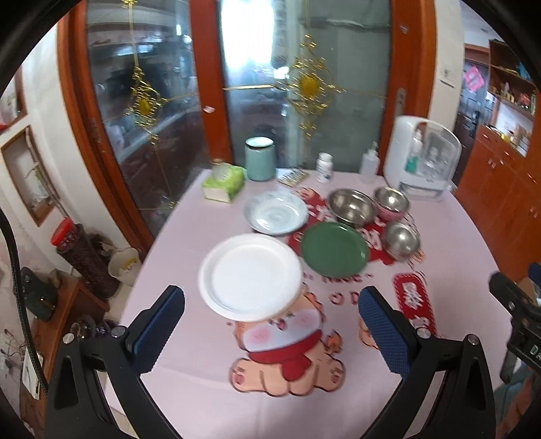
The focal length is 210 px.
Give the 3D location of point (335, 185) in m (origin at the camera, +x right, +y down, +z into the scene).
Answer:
(0.241, -0.158, 0.712)

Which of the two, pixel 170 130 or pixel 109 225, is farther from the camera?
pixel 109 225

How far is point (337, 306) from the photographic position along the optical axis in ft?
1.311

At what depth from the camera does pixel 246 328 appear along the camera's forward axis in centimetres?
37.5

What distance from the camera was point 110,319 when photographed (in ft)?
3.343

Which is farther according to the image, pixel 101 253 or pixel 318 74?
pixel 101 253

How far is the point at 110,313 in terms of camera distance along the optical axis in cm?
105.2

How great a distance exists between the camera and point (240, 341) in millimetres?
357

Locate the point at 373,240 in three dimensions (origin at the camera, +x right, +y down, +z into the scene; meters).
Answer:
(0.287, 0.031, 0.523)

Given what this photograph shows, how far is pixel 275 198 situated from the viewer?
633 mm

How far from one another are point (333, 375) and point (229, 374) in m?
0.190

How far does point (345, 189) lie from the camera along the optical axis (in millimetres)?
597

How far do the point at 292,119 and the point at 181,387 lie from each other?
0.850 meters

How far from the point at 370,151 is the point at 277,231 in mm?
456

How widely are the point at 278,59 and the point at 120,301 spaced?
1656 mm

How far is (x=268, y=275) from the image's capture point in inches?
18.22

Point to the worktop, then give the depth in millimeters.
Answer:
(189, 341), 353 millimeters

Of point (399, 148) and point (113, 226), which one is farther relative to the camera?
point (113, 226)
